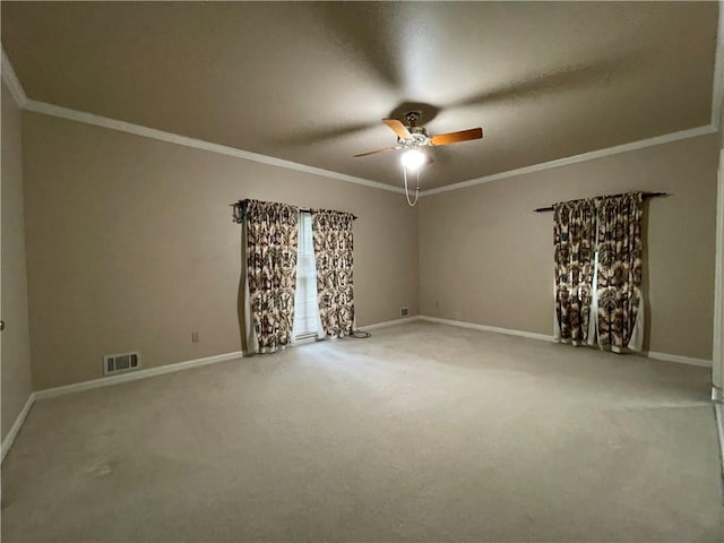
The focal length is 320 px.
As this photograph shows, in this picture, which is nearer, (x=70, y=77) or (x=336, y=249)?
(x=70, y=77)

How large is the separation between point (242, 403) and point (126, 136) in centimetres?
287

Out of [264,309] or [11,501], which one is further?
[264,309]

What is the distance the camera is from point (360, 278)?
538 centimetres

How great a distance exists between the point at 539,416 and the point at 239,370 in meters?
2.89

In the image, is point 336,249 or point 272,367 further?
point 336,249

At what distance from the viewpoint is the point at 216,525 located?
55.9 inches

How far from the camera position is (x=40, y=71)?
231 cm

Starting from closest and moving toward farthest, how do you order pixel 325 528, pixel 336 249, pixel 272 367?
pixel 325 528 → pixel 272 367 → pixel 336 249

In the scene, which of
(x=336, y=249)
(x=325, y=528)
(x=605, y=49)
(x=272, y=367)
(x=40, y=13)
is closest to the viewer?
(x=325, y=528)

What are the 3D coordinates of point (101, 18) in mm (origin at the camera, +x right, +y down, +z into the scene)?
(-1486, -1440, 1810)

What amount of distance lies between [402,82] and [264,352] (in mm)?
3363

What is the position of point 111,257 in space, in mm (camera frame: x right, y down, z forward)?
(-2468, -139, 3129)

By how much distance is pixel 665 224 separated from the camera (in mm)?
3666

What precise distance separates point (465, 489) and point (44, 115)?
432 cm

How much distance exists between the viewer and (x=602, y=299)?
4.02m

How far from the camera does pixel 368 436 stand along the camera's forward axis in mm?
2145

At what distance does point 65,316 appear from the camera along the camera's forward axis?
9.48ft

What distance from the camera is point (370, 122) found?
10.3 feet

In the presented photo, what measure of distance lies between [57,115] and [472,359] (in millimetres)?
4825

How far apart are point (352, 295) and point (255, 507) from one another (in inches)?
145

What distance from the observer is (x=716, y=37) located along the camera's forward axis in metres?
1.98

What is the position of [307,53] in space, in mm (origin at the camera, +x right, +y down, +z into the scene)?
(-367, -1458, 2127)
